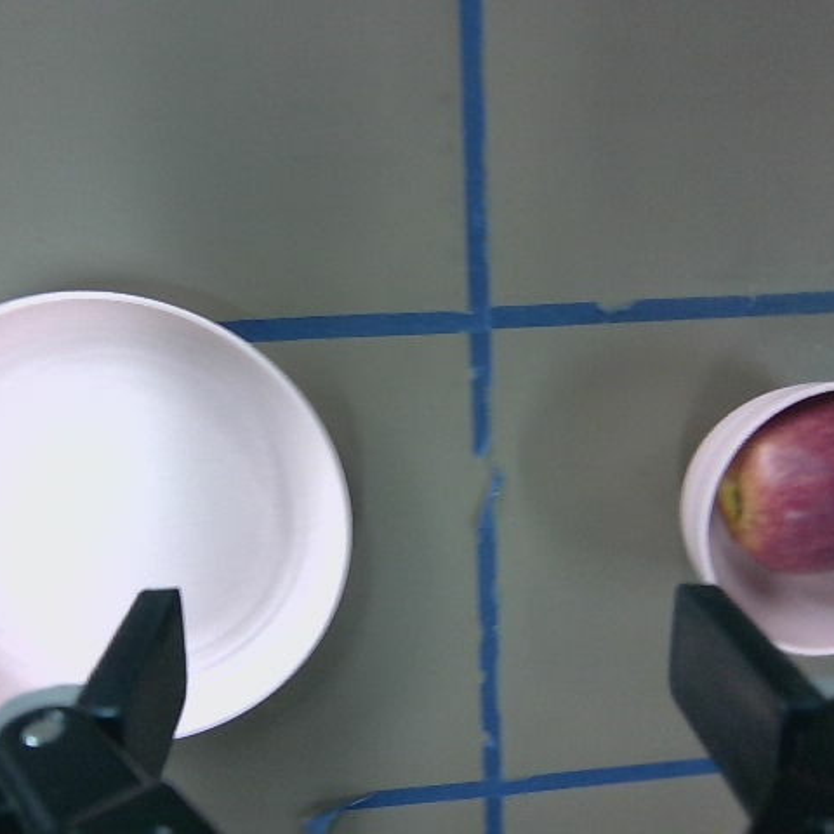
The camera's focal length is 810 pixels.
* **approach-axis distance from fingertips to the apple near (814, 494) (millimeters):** 155
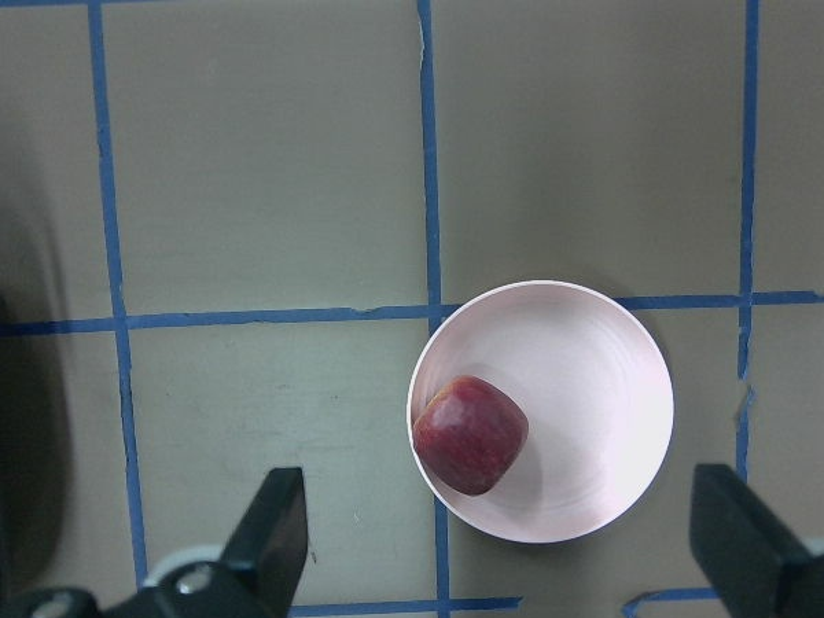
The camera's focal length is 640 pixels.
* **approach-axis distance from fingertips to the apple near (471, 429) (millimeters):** 252
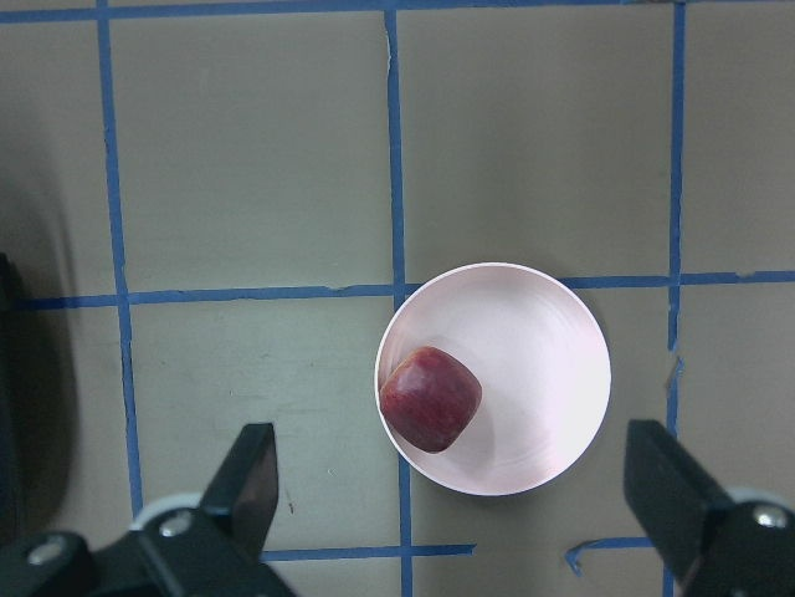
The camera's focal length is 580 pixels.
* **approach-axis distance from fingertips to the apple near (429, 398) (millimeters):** 260
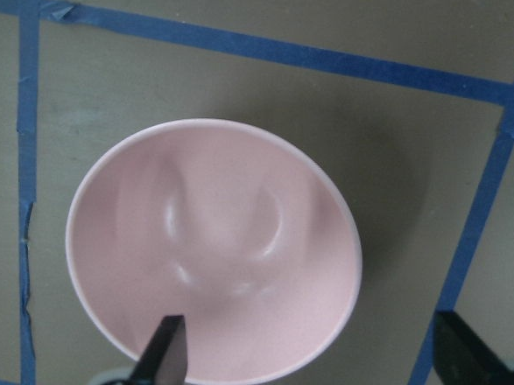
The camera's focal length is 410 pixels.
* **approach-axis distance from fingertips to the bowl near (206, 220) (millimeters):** 58
